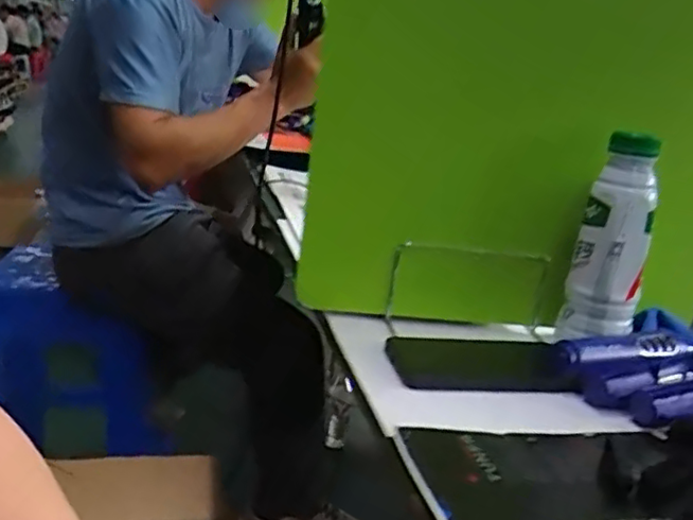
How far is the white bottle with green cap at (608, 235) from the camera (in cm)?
57.9
